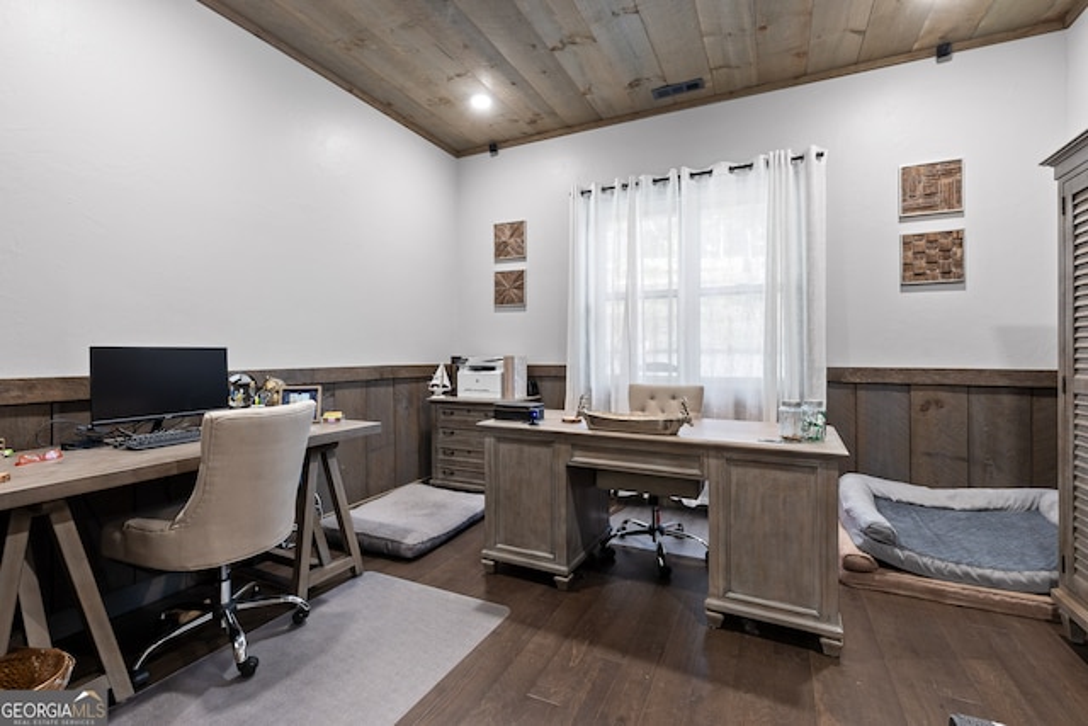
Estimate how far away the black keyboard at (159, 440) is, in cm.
207.3
